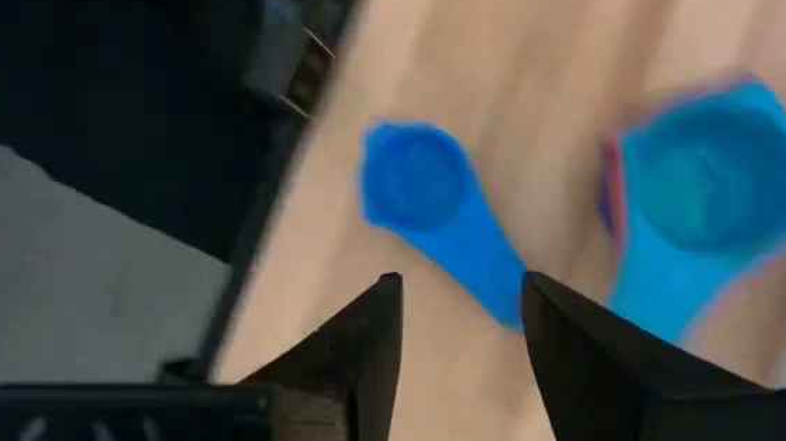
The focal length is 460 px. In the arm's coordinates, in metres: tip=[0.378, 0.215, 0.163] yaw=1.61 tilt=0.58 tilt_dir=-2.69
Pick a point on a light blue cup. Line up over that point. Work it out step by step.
Light blue cup: pixel (713, 172)
Spot straight below the gripper: (504, 289)
Gap right in the image ≈ 0.104 m
Gap up in the image ≈ 0.057 m
Image right, in the arm's axes = (cos(yaw), sin(yaw)) = (cos(1.61), sin(1.61)) = (-0.039, 0.999)
Image up, in the arm's axes = (-sin(yaw), cos(yaw)) = (-0.999, -0.039)
Move = gap right × image right + gap up × image up = 0.104 × (-0.039, 0.999) + 0.057 × (-0.999, -0.039) = (-0.061, 0.102) m
New position = tip + move = (0.378, 0.215) + (-0.061, 0.102) = (0.317, 0.317) m
Length of the move = √((-0.061)² + 0.102²) = 0.119 m
Already lined up (within 0.02 m)? 0.119 ≥ 0.02, so no
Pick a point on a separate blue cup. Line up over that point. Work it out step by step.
Separate blue cup: pixel (424, 202)
Spot straight below the gripper: (504, 289)
Gap right in the image ≈ -0.045 m
Gap up in the image ≈ 0.052 m
Image right, in the arm's axes = (cos(yaw), sin(yaw)) = (cos(1.61), sin(1.61)) = (-0.039, 0.999)
Image up, in the arm's axes = (-sin(yaw), cos(yaw)) = (-0.999, -0.039)
Move = gap right × image right + gap up × image up = -0.045 × (-0.039, 0.999) + 0.052 × (-0.999, -0.039) = (-0.050, -0.047) m
New position = tip + move = (0.378, 0.215) + (-0.050, -0.047) = (0.328, 0.168) m
Length of the move = √((-0.050)² + (-0.047)²) = 0.069 m
Already lined up (within 0.02 m)? 0.069 ≥ 0.02, so no
